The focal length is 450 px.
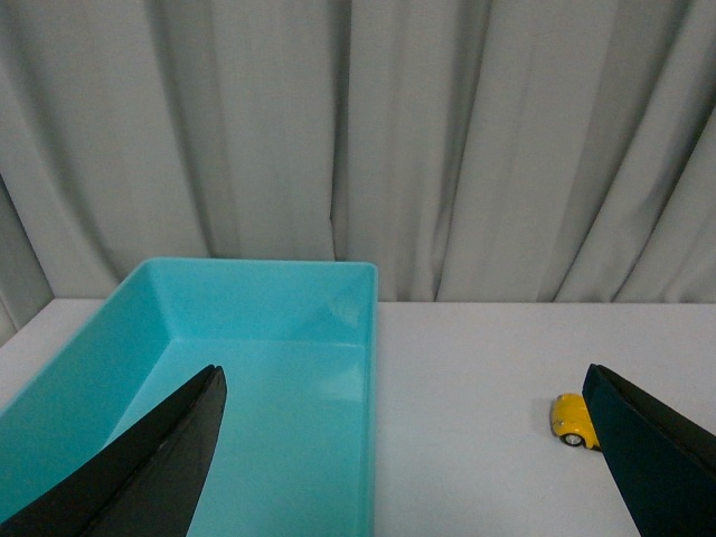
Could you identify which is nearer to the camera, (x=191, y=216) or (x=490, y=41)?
(x=490, y=41)

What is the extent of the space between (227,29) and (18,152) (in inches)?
10.26

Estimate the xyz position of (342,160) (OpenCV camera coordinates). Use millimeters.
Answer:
(-15, -118, 461)

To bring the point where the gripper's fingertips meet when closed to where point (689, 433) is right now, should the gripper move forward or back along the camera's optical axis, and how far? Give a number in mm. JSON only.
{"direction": "back", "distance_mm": 25}

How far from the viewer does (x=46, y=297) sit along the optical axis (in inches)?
21.64

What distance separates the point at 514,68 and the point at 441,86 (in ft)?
0.22

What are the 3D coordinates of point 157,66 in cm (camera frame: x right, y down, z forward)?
(-18.3, -19.0, 40.4)

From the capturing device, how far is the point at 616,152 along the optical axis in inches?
18.63

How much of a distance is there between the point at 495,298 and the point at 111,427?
0.44m

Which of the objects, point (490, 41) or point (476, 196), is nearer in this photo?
point (490, 41)

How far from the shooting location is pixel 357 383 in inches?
17.61

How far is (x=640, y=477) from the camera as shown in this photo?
84 mm

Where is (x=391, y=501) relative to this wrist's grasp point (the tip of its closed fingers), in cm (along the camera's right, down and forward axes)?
(1.7, 15.5, 24.4)

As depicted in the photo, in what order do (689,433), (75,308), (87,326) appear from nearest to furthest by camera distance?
(689,433), (87,326), (75,308)

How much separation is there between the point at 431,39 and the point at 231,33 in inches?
6.95

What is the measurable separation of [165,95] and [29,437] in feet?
1.00

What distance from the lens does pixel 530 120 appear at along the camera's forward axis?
0.43 meters

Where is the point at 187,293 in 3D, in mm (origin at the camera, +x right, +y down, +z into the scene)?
(-178, 19, 466)

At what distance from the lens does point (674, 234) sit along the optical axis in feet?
1.67

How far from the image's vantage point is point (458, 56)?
1.375 feet

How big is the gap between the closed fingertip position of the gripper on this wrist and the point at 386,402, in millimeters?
344

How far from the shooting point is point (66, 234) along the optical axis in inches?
19.97

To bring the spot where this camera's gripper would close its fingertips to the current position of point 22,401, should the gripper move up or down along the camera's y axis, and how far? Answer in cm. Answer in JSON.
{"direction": "down", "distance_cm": 6.3}

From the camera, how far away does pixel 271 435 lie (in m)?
0.39

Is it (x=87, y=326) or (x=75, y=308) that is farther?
(x=75, y=308)

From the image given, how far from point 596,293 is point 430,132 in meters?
0.32

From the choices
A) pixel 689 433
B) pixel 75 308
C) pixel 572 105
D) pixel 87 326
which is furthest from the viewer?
pixel 75 308
